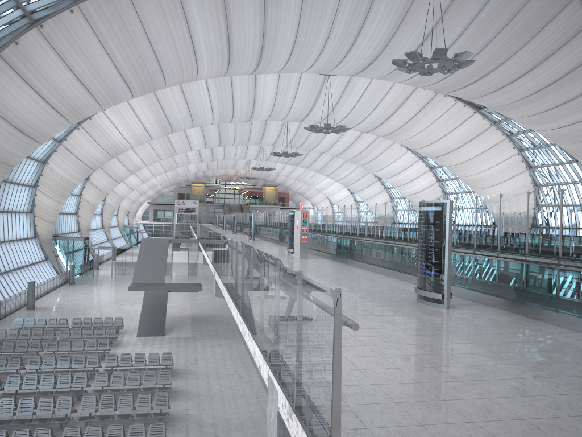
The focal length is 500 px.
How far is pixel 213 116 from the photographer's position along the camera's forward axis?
158 ft

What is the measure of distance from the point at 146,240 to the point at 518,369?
28847 millimetres

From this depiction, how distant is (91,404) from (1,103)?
1769cm

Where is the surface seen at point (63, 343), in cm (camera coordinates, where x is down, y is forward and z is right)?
(559, 2248, -1013)

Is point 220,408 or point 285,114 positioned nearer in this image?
point 220,408

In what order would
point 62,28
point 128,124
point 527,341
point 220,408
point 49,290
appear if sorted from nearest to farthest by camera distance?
point 527,341 < point 220,408 < point 62,28 < point 49,290 < point 128,124

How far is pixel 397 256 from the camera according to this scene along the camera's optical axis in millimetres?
13469

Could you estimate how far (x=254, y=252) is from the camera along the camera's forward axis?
20.6 ft

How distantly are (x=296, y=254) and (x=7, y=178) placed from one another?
88.4ft

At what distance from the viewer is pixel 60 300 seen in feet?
122

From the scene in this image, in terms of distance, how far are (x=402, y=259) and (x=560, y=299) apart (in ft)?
18.6

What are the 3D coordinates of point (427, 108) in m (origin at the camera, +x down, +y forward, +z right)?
(-10.50, 48.12, 13.00)

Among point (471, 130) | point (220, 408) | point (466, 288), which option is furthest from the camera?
point (471, 130)

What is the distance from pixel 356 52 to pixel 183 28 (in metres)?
11.0

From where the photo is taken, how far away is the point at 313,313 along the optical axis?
3.37 meters

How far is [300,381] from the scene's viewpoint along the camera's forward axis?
12.0 ft

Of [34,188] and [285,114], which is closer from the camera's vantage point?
[34,188]

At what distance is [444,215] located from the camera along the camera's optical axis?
8.77 metres

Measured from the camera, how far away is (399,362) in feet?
17.3

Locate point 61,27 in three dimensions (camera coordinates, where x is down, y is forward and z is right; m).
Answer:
(-9.12, 24.03, -10.96)

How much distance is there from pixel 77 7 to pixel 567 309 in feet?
79.2

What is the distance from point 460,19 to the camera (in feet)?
94.7

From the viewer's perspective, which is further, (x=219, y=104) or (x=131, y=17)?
(x=219, y=104)
